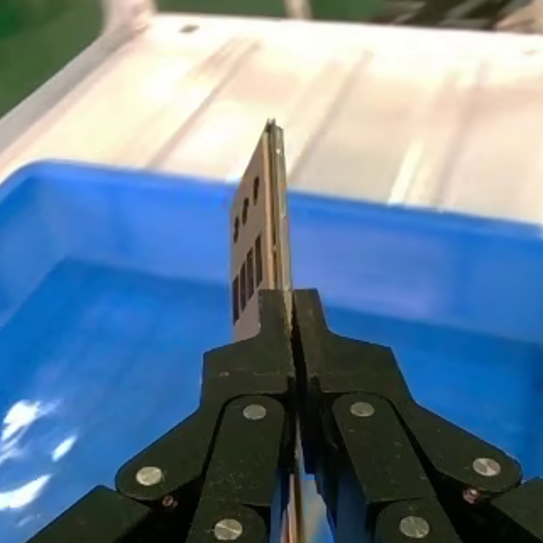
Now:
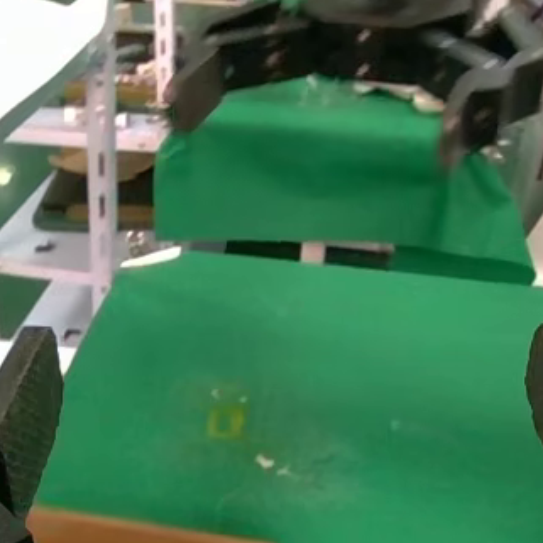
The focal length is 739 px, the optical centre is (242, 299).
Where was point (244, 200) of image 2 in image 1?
out of view
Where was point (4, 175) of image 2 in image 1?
hidden
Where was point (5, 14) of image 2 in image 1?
[494, 62]
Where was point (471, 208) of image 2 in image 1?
out of view
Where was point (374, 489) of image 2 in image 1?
out of view
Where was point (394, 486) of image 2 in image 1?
out of view
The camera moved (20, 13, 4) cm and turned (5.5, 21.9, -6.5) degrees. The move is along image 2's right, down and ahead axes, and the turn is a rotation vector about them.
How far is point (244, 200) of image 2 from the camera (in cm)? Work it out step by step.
In image 1: out of view, so can't triangulate
Estimated depth ≈ 143.1 cm
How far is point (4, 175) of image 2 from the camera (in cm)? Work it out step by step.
In image 1: hidden, so can't triangulate
Estimated depth ≈ 292.6 cm
